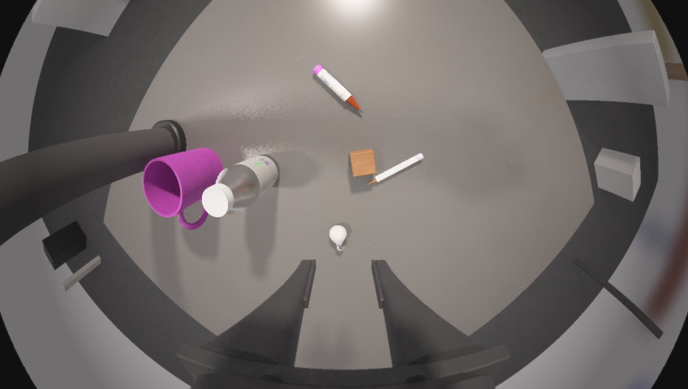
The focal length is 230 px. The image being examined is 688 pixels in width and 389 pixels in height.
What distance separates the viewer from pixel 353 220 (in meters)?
0.356

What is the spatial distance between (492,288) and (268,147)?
0.546 metres

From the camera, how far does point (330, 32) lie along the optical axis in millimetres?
272

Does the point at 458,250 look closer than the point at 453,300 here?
Yes

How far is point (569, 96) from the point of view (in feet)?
2.869

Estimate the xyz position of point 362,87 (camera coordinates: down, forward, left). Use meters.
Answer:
(-0.153, 0.297, -0.026)

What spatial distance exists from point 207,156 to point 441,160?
0.360 meters

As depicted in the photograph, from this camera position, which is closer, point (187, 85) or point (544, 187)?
point (187, 85)

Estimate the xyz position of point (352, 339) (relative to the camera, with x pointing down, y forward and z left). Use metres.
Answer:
(0.331, 0.444, -0.019)

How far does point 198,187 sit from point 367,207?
0.826ft

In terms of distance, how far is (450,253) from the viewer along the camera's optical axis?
14.87 inches

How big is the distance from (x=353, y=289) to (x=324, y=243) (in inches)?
4.46

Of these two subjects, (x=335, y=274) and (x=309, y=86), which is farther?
(x=335, y=274)

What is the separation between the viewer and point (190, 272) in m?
0.393

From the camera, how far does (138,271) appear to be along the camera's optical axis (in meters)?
1.430

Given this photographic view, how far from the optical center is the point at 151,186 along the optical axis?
0.238m

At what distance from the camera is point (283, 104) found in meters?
0.303

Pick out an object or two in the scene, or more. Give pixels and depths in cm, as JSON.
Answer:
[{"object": "block", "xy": [363, 162], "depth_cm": 29.8}, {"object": "marker", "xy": [335, 87], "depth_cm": 28.4}, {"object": "pencil", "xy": [396, 168], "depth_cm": 32.3}, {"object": "bottle", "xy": [241, 185], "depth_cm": 21.4}, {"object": "bulb", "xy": [337, 236], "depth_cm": 33.4}, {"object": "mug", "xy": [190, 177], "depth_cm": 24.3}]
